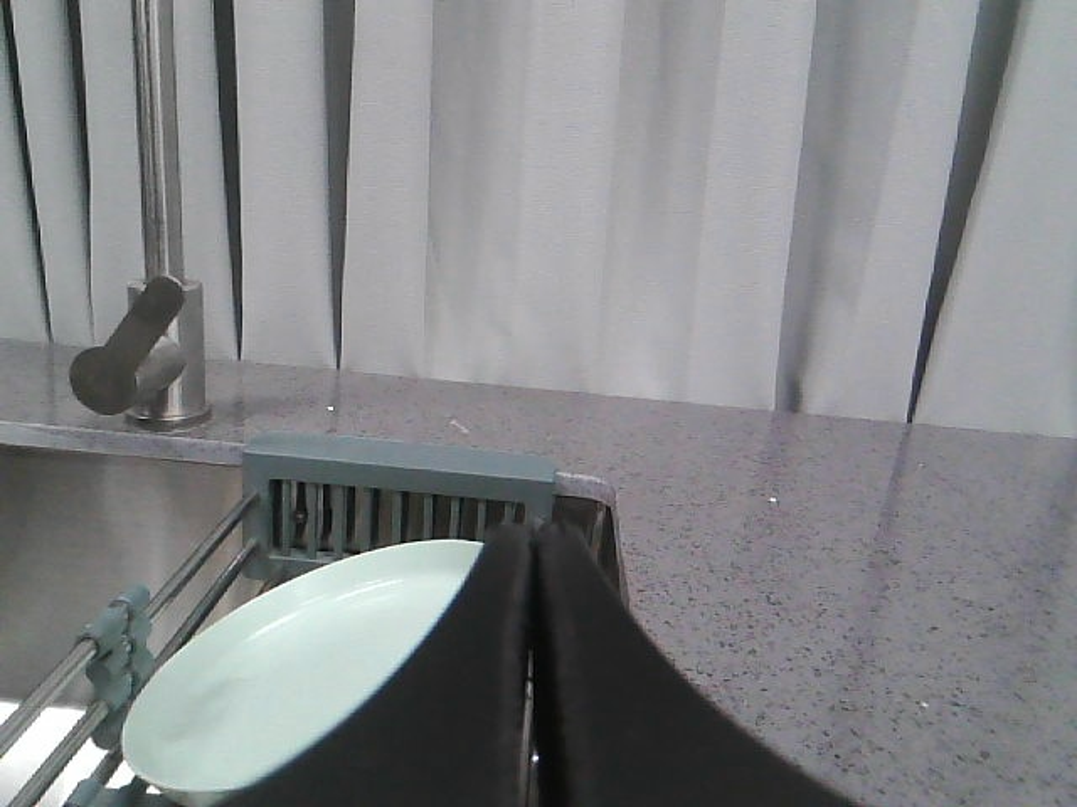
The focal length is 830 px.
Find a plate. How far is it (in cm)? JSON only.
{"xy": [266, 680], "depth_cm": 40.3}
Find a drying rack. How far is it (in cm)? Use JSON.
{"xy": [327, 496], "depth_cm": 51.9}
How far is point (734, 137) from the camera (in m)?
0.621
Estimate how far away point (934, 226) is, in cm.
62.4
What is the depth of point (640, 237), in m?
0.653
